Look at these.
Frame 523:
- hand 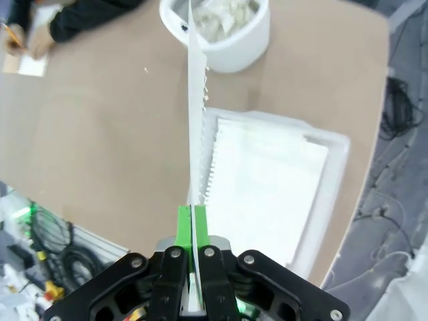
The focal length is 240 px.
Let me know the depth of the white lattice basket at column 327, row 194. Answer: 37.9 cm from the camera.
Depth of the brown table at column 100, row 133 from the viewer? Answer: Looks like 46.8 cm.
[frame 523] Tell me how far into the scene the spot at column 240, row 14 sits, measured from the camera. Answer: The spot at column 240, row 14 sits about 29.3 cm away.
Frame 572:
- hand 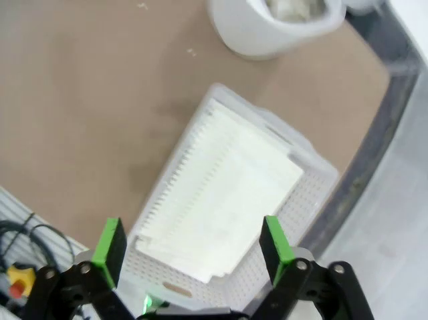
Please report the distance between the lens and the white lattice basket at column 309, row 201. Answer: The depth is 34.1 cm.
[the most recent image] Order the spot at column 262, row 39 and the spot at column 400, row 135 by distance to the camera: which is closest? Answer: Looks like the spot at column 262, row 39.
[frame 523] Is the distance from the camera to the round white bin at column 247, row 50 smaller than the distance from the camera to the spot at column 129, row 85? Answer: Yes
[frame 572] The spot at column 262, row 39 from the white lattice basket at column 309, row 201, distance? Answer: 23.4 cm or so.
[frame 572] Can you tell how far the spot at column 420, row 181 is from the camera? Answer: The camera is 106.4 cm from the spot at column 420, row 181.
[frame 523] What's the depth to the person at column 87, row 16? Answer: Around 39.6 cm.
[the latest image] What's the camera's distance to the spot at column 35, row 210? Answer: I'd estimate 32.4 cm.
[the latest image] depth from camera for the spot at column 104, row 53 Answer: The depth is 29.8 cm.
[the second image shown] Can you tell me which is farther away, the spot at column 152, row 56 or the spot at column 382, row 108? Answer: The spot at column 382, row 108 is the more distant one.
